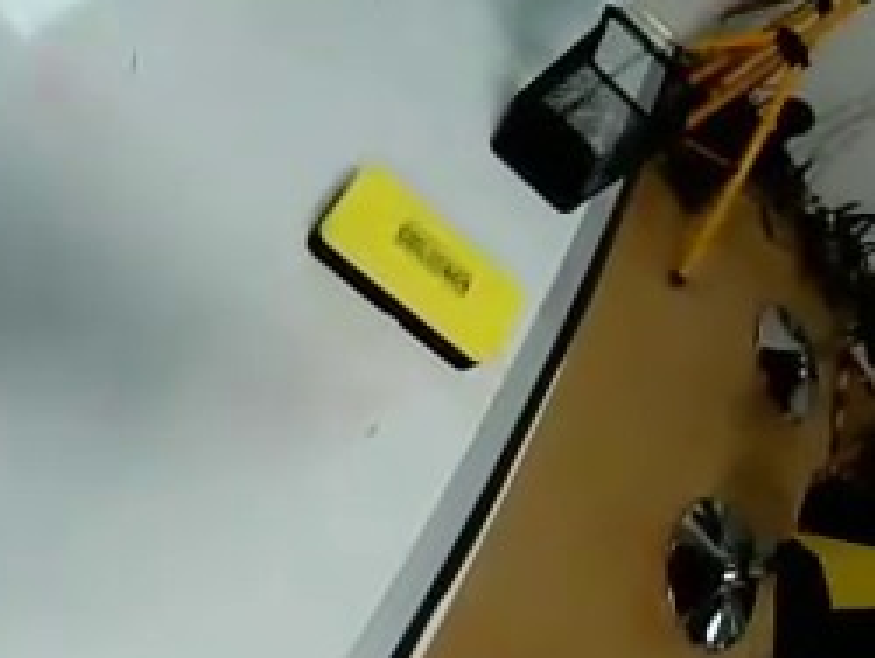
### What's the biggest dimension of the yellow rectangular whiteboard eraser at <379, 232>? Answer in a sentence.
End to end, the yellow rectangular whiteboard eraser at <379, 232> spans about 11.1 cm.

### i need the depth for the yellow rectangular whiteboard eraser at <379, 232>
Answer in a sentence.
The estimated depth of the yellow rectangular whiteboard eraser at <379, 232> from the camera is 35.7 cm.

